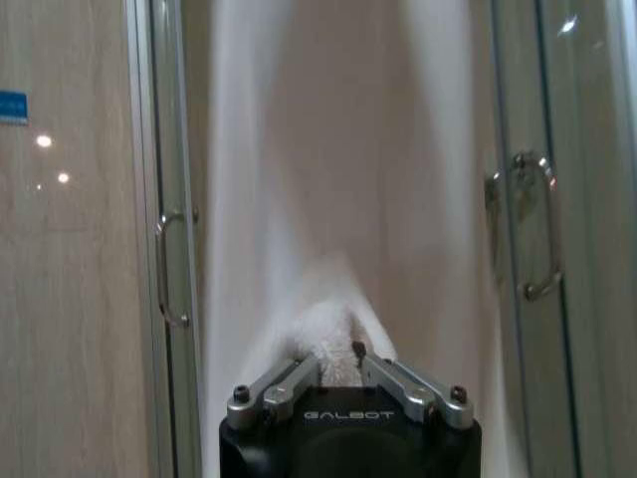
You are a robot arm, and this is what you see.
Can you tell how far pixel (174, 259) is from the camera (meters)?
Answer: 0.540
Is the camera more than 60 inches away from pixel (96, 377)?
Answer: no
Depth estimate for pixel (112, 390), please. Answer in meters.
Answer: 0.715
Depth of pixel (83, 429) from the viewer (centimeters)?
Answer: 70.4
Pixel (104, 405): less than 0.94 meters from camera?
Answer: yes
